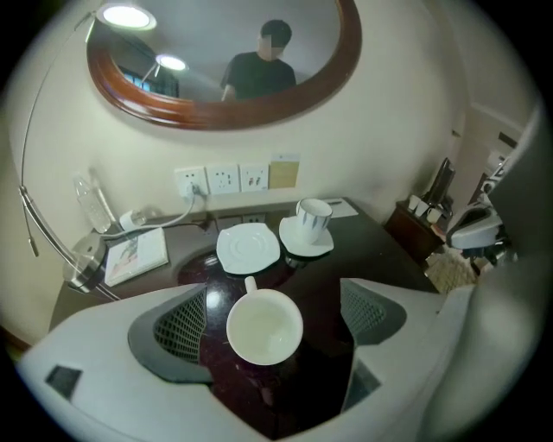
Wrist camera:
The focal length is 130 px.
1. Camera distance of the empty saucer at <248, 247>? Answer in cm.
around 29.7 cm
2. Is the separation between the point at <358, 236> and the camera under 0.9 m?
yep
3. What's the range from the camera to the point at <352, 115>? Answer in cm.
around 34.7 cm
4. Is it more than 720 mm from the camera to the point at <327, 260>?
nope
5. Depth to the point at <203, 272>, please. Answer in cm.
around 24.3 cm
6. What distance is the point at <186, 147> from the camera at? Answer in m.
around 0.284 m
